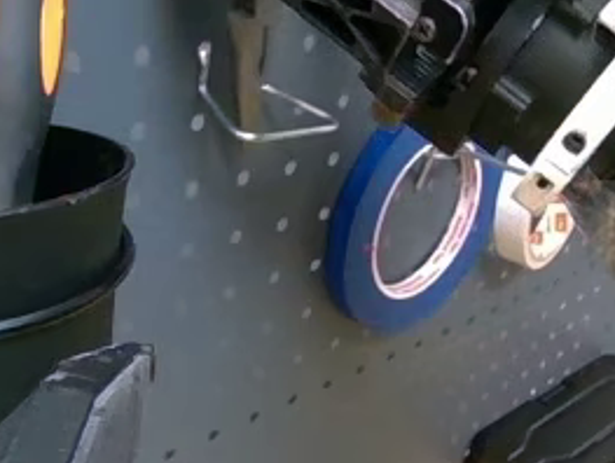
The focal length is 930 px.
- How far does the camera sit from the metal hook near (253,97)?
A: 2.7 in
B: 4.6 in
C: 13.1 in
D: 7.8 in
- C
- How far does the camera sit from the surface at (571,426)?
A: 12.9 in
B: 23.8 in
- B
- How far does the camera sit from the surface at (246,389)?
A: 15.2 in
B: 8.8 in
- A
